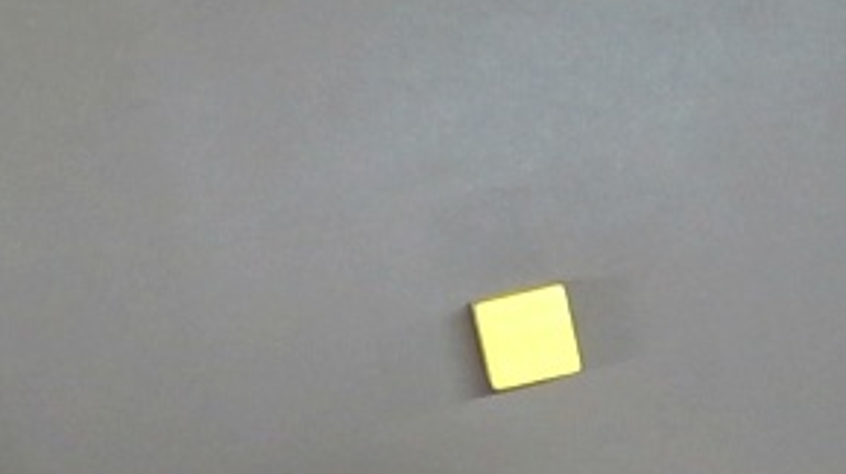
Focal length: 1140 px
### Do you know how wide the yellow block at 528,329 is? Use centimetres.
5.2 cm.

